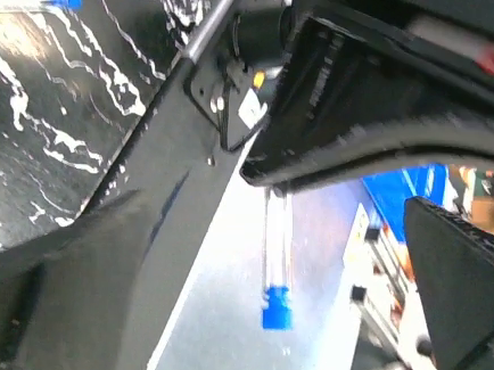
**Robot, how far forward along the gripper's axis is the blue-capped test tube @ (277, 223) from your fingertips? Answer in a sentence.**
To be level with the blue-capped test tube @ (277, 223), the gripper must still advance 0.6 inches.

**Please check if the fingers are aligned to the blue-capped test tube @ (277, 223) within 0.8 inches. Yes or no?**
no

